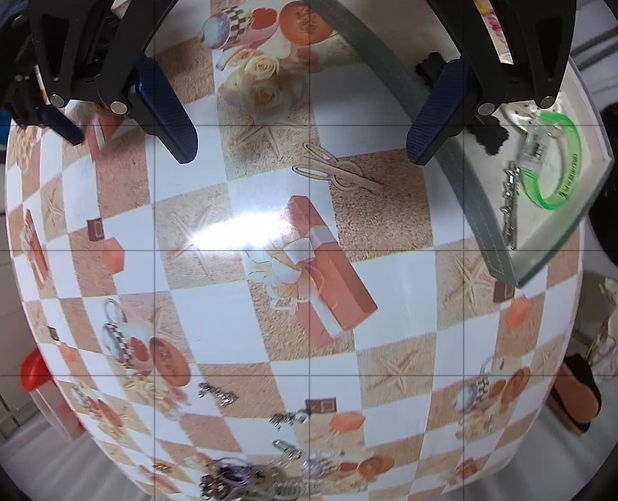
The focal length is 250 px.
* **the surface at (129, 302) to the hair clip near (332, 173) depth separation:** 25 millimeters
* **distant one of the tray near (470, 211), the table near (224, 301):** The table
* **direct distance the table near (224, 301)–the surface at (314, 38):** 198 millimeters
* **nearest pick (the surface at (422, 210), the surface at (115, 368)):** The surface at (422, 210)
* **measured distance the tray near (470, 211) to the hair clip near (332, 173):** 95 millimeters
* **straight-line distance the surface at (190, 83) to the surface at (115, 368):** 283 millimeters
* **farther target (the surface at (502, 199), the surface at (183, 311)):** The surface at (183, 311)
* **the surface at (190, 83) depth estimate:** 140 millimeters
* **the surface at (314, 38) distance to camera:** 131 millimeters
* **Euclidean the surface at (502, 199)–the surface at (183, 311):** 249 millimeters
